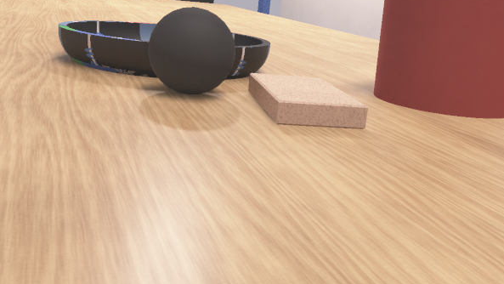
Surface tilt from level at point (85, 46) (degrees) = 77
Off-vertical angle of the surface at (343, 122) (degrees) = 1
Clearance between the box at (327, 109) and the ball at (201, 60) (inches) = 0.5
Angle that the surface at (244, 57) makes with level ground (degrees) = 81
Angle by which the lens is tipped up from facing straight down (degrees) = 75
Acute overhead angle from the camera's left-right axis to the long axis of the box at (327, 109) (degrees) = 80
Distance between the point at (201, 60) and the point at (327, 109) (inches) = 2.6
